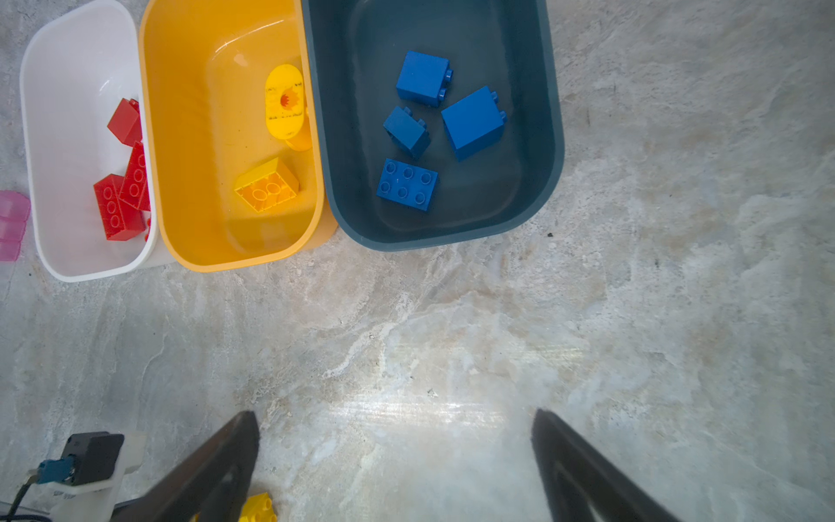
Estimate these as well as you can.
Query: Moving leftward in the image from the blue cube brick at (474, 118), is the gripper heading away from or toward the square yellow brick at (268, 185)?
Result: toward
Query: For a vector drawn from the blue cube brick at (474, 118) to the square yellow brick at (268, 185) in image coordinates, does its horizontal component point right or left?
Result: left
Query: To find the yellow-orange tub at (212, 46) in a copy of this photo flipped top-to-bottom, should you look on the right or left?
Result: left
